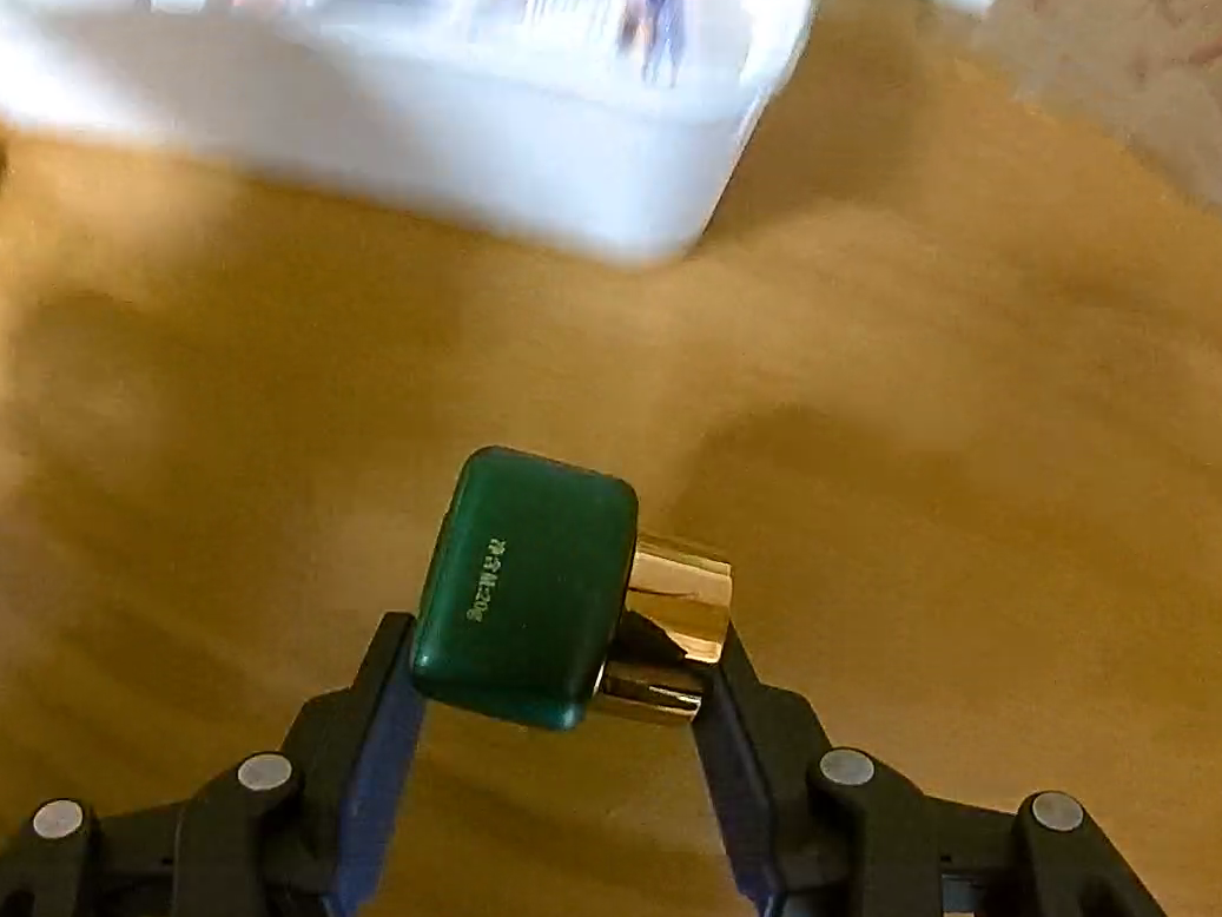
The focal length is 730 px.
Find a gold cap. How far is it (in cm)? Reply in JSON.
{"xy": [674, 628], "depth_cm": 9.9}
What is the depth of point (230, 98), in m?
0.17
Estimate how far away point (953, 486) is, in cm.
19.0
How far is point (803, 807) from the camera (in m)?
0.07
